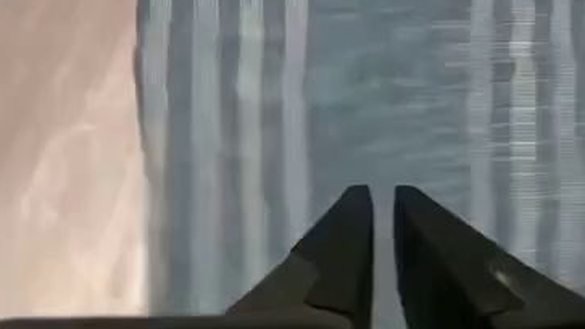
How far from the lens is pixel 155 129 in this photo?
0.226 m

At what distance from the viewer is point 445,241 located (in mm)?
78

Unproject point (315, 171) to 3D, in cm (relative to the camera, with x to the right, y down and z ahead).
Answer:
(1.0, 0.3, 22.4)

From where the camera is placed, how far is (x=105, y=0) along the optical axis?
0.231 metres

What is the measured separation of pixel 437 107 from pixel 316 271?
6.89 inches

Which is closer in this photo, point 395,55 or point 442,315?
point 442,315

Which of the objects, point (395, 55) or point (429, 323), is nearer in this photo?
point (429, 323)

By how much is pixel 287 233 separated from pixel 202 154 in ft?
0.160

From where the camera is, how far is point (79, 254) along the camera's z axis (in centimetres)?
22.2

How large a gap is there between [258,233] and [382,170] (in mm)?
59

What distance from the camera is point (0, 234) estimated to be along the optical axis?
0.221 meters

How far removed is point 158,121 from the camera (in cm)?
22.6

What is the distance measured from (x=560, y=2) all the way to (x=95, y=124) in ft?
0.721

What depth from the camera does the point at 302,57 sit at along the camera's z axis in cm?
22.7

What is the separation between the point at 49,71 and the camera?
22.7cm

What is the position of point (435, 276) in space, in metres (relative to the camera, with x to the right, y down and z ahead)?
(0.020, 0.015, 0.073)

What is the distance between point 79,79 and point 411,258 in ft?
0.613

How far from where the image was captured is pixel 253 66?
0.746 ft

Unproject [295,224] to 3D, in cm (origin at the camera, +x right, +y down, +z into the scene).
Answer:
(0.2, 2.5, 22.2)

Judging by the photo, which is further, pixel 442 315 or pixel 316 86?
pixel 316 86

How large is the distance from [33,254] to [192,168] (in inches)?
2.81
